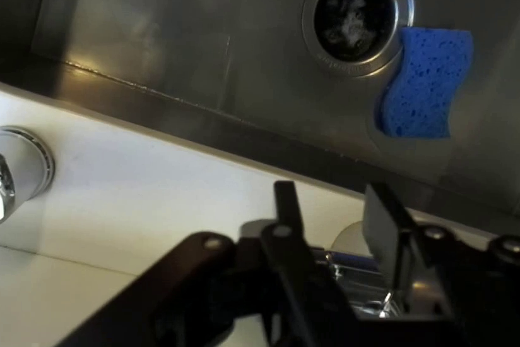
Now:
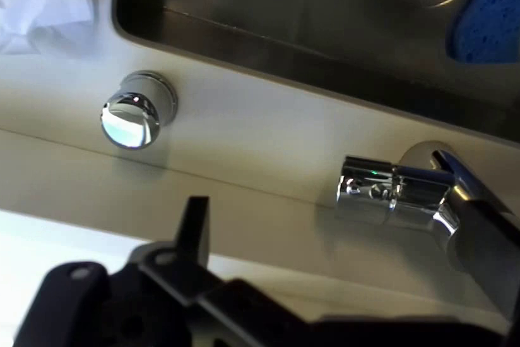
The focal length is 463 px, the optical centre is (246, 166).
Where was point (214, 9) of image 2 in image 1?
[121, 66]
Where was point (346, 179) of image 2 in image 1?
hidden
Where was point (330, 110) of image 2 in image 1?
[250, 182]
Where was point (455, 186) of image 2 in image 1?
hidden
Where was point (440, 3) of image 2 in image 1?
[367, 74]
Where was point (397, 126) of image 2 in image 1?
[328, 202]
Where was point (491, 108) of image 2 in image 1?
[423, 185]
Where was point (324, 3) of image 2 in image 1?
[246, 67]
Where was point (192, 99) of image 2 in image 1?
[74, 164]
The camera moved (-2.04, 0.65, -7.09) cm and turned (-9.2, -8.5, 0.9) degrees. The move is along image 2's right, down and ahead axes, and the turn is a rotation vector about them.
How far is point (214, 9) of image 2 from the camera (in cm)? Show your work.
Match in image 1: (121, 66)
Lens distortion: small
Corrected for the turn = (121, 66) rotated by (9.2, 8.5, -0.9) degrees = (186, -10)
Parallax in x = 186 - 214 = -28 px
Pixels from centre = 186 - 246 = -60 px
Depth = (focal length × move right - pixels from centre × move ahead) / parallax = (463 × (-2.04) - (-60) × (-7.09)) / (-28) = (-944.52 - 425.4) / (-28) = -1369.92 / (-28) = 48.9 cm
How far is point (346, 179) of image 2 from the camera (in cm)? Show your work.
Match in image 1: hidden, so can't triangulate
Depth by eye ≈ 32.3 cm
